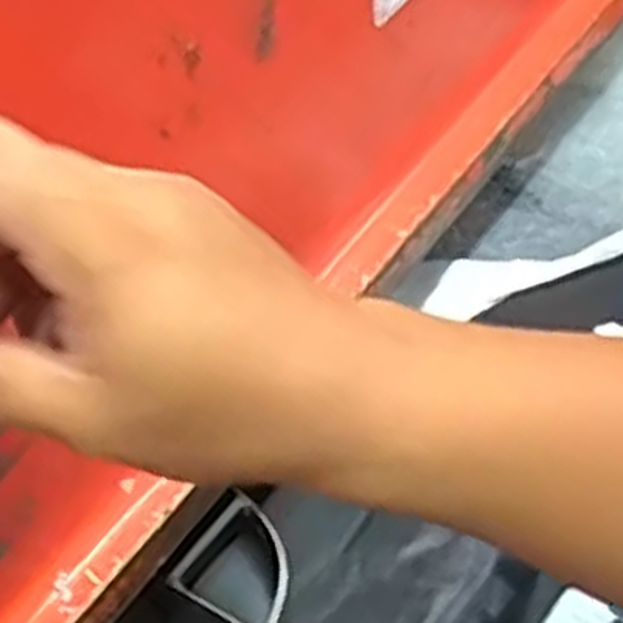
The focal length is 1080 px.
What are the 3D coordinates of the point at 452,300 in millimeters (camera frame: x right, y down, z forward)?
(77, -5, 611)

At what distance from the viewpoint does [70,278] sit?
25.5 centimetres

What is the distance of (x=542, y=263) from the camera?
62.0 centimetres

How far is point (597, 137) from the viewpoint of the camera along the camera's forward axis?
27.75 inches

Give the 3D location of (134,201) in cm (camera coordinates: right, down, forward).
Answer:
(-4.3, -2.6, 26.4)

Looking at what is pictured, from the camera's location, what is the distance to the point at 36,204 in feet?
0.821

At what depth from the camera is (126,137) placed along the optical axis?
1.277 ft

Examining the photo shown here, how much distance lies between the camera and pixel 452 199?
588mm

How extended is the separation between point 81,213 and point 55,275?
0.016 metres

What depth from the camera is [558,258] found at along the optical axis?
62.8 cm

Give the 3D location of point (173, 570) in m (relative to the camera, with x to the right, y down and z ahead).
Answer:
(-0.062, 0.116, 0.472)

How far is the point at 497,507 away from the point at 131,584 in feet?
0.700

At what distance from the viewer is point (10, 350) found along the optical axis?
28.0cm

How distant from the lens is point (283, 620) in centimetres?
47.8
